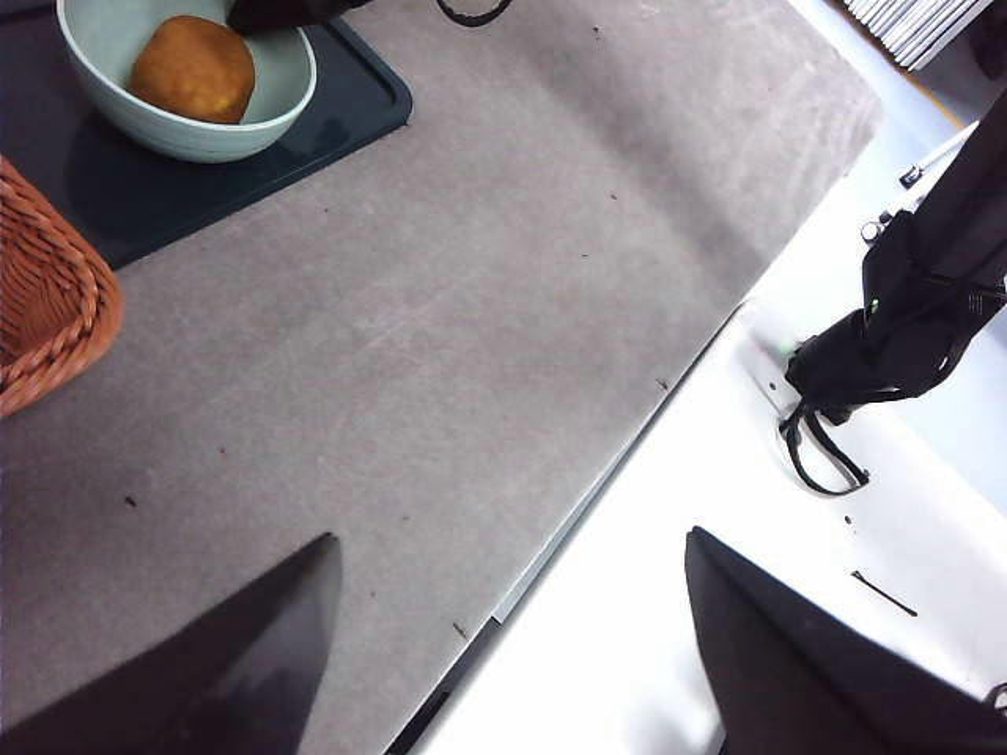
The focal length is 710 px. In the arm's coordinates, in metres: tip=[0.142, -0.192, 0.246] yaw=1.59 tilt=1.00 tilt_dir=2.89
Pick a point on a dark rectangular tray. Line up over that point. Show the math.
Dark rectangular tray: at (134, 200)
Going straight down, the gripper lands at: (309, 731)
Error right in the picture ≈ -0.129 m
Error up in the picture ≈ 0.238 m
Picture right, in the arm's axes = (cos(yaw), sin(yaw)) = (cos(1.59), sin(1.59)) = (-0.019, 1.000)
Picture up, in the arm's axes = (-sin(yaw), cos(yaw)) = (-1.000, -0.019)
Move = error right * picture right + error up * picture up = -0.129 * (-0.019, 1.000) + 0.238 * (-1.000, -0.019) = (-0.236, -0.134) m
New position = tip + move = (0.142, -0.192) + (-0.236, -0.134) = (-0.094, -0.326) m
Length of the move = sqrt((-0.236)^2 + (-0.134)^2) = 0.271 m
Lined up to begin with (within 0.02 m)? 0.271 >= 0.02, so no
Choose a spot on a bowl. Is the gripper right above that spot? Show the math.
Bowl: at (106, 32)
Going straight down, the gripper lands at: (309, 731)
Error right in the picture ≈ -0.164 m
Error up in the picture ≈ 0.318 m
Picture right, in the arm's axes = (cos(yaw), sin(yaw)) = (cos(1.59), sin(1.59)) = (-0.019, 1.000)
Picture up, in the arm's axes = (-sin(yaw), cos(yaw)) = (-1.000, -0.019)
Move = error right * picture right + error up * picture up = -0.164 * (-0.019, 1.000) + 0.318 * (-1.000, -0.019) = (-0.315, -0.170) m
New position = tip + move = (0.142, -0.192) + (-0.315, -0.170) = (-0.173, -0.362) m
Length of the move = sqrt((-0.315)^2 + (-0.170)^2) = 0.358 m
Lined up (within 0.02 m)? 0.358 >= 0.02, so no
